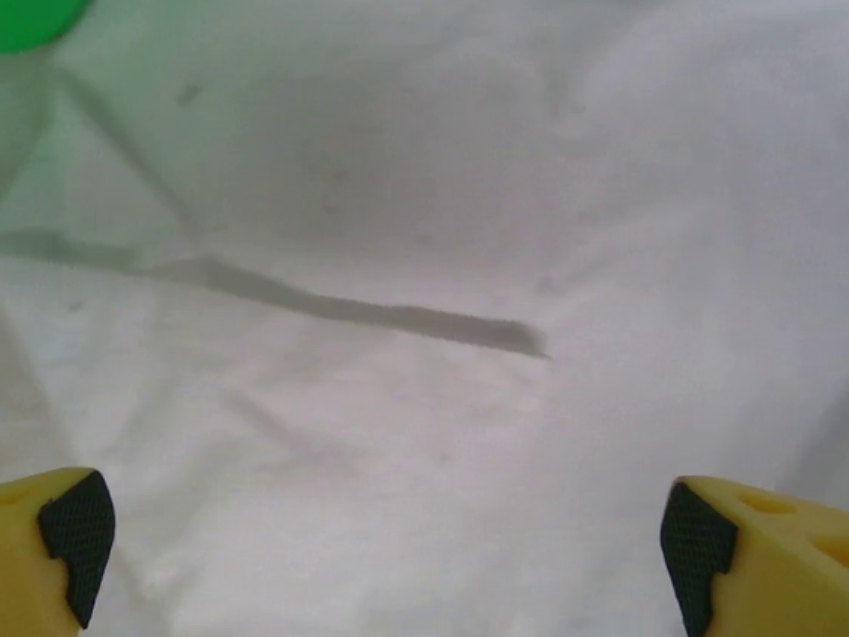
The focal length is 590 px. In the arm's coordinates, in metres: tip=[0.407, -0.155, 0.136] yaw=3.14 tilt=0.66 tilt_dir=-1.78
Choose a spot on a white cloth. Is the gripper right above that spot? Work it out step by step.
White cloth: at (407, 244)
Spot straight below the gripper: (332, 444)
Gap right in the picture ≈ 0.026 m
Gap up in the picture ≈ 0.074 m
Picture right, in the arm's axes = (cos(yaw), sin(yaw)) = (cos(3.14), sin(3.14)) = (-1.000, 0.002)
Picture up, in the arm's axes = (-sin(yaw), cos(yaw)) = (-0.002, -1.000)
Move = gap right × picture right + gap up × picture up = 0.026 × (-1.000, 0.002) + 0.074 × (-0.002, -1.000) = (-0.026, -0.074) m
New position = tip + move = (0.407, -0.155) + (-0.026, -0.074) = (0.381, -0.229) m
Distance to move = √((-0.026)² + (-0.074)²) = 0.078 m
Lined up (within 0.02 m)? 0.078 ≥ 0.02, so no
